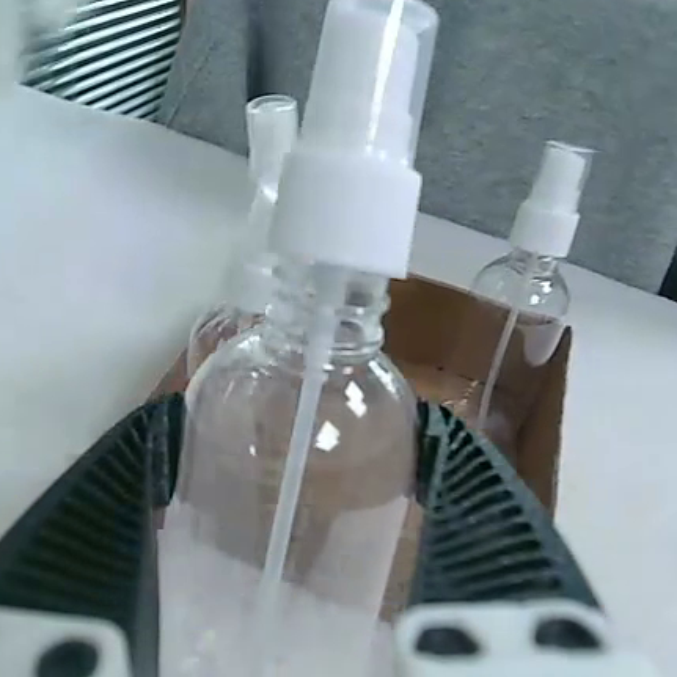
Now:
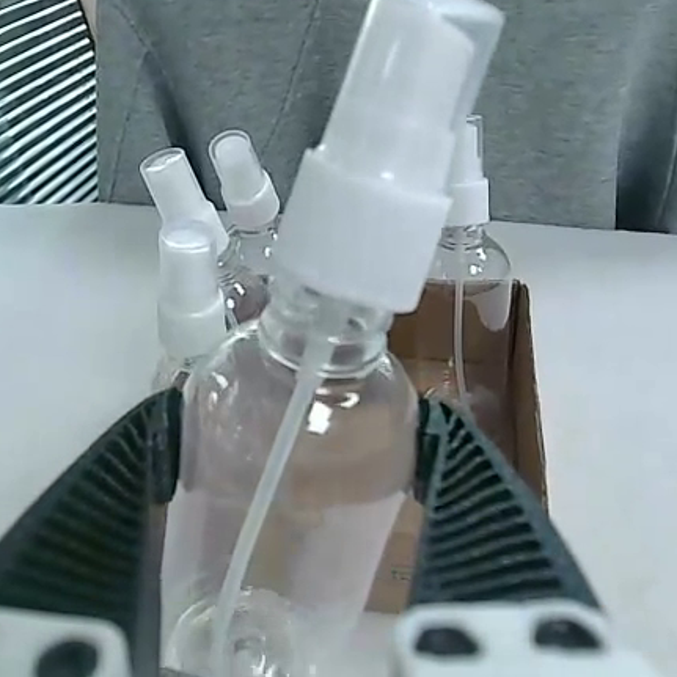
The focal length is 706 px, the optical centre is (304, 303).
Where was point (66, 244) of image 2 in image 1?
[117, 155]
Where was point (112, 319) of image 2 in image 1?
[150, 243]
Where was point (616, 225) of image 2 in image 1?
[660, 291]
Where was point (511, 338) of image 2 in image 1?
[546, 376]
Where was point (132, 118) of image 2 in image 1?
[217, 50]
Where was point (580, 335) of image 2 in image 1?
[607, 388]
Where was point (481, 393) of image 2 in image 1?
[498, 420]
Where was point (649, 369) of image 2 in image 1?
[668, 441]
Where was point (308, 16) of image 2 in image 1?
out of view
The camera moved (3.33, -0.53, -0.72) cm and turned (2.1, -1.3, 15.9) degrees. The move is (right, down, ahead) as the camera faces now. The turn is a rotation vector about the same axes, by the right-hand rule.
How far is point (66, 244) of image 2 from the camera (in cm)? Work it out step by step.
In image 1: (117, 155)
Lens distortion: small
Without the rotation = (117, 155) rotated by (-2.1, 1.3, -15.9) degrees = (105, 236)
Disparity in x = 105 − 66 = 39 px
Pixels from centre = 105 − 304 = -199 px
Depth = (focal length × move right − pixels from centre × move ahead) / disparity = (706 × 3.33 − (-199) × (-0.72)) / 39 = (2350.98 − 143.28) / 39 = 2207.7 / 39 = 56.6 cm
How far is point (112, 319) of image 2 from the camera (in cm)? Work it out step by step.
In image 1: (150, 243)
Lens distortion: small
Without the rotation = (150, 243) rotated by (-2.1, 1.3, -15.9) degrees = (160, 311)
Disparity in x = 160 − 112 = 48 px
Pixels from centre = 160 − 304 = -144 px
Depth = (focal length × move right − pixels from centre × move ahead) / disparity = (706 × 3.33 − (-144) × (-0.72)) / 48 = (2350.98 − 103.68) / 48 = 2247.3 / 48 = 46.8 cm
